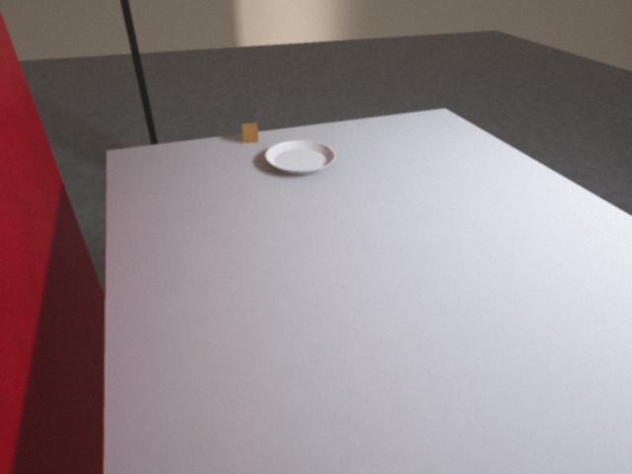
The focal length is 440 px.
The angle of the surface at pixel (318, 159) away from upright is 89 degrees.
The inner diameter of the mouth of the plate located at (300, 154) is 14.8cm.
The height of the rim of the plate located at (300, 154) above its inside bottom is 1.4cm.
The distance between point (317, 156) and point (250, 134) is 17.7cm.
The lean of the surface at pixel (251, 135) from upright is 0 degrees.
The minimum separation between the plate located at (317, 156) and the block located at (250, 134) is 6.7cm.
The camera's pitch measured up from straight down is 54 degrees.
